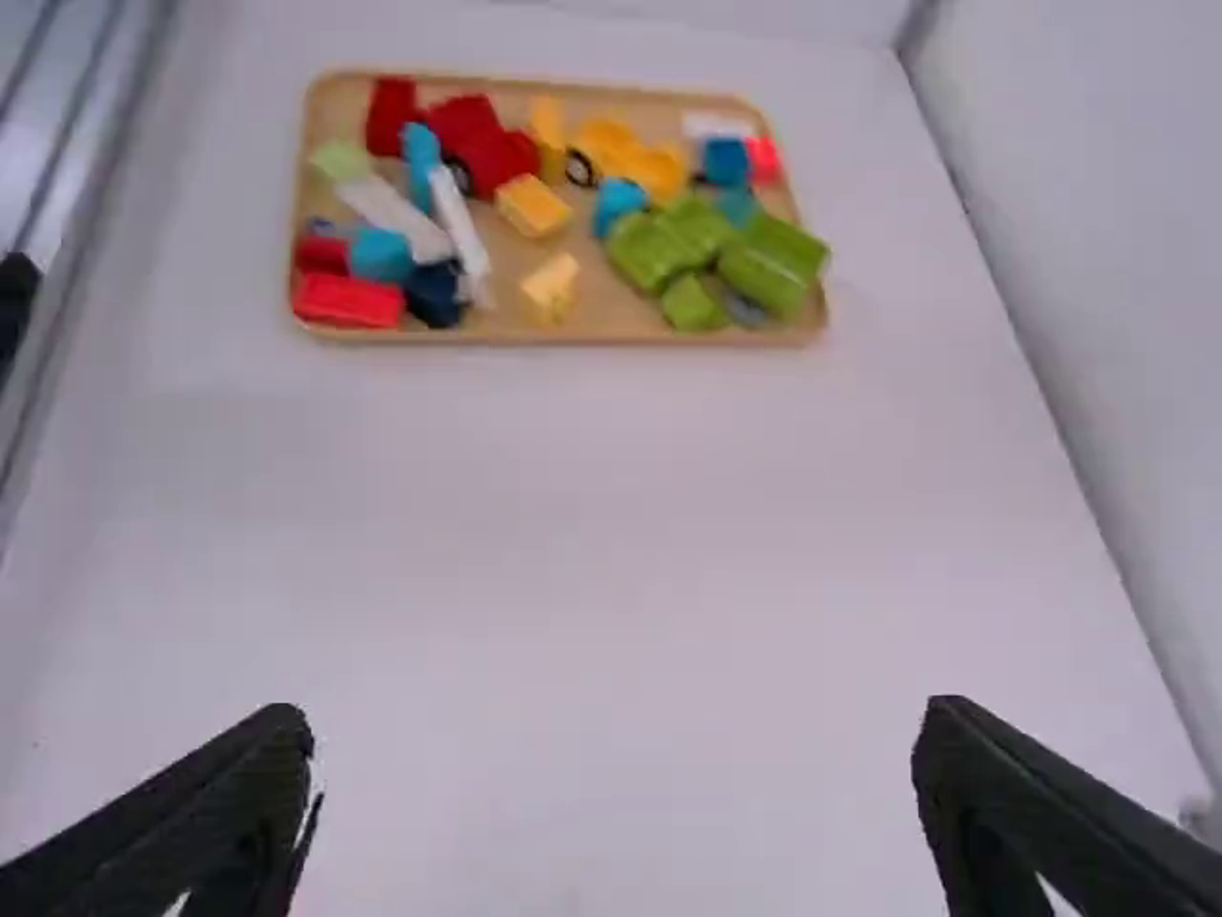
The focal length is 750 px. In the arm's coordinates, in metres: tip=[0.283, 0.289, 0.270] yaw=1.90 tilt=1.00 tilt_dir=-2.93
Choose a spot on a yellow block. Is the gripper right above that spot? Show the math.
Yellow block: pixel (548, 287)
Where the gripper would land: (503, 865)
Offset right in the image ≈ 0.003 m
Offset up in the image ≈ 0.333 m
Image right, in the arm's axes = (cos(yaw), sin(yaw)) = (cos(1.90), sin(1.90)) = (-0.323, 0.946)
Image up, in the arm's axes = (-sin(yaw), cos(yaw)) = (-0.946, -0.323)
Move = offset right · image right + offset up · image up = 0.003 · (-0.323, 0.946) + 0.333 · (-0.946, -0.323) = (-0.316, -0.105) m
Goal = tip + move = (0.283, 0.289) + (-0.316, -0.105) = (-0.033, 0.184) m
Distance to move = √((-0.316)² + (-0.105)²) = 0.333 m
Lined up (within 0.02 m)? 0.333 ≥ 0.02, so no
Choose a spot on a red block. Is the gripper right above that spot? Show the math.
Red block: pixel (325, 297)
Where the gripper would land: (503, 865)
Offset right in the image ≈ -0.137 m
Offset up in the image ≈ 0.316 m
Image right, in the arm's axes = (cos(yaw), sin(yaw)) = (cos(1.90), sin(1.90)) = (-0.323, 0.946)
Image up, in the arm's axes = (-sin(yaw), cos(yaw)) = (-0.946, -0.323)
Move = offset right · image right + offset up · image up = -0.137 · (-0.323, 0.946) + 0.316 · (-0.946, -0.323) = (-0.255, -0.232) m
Goal = tip + move = (0.283, 0.289) + (-0.255, -0.232) = (0.028, 0.057) m
Distance to move = √((-0.255)² + (-0.232)²) = 0.345 m
Lined up (within 0.02 m)? 0.345 ≥ 0.02, so no
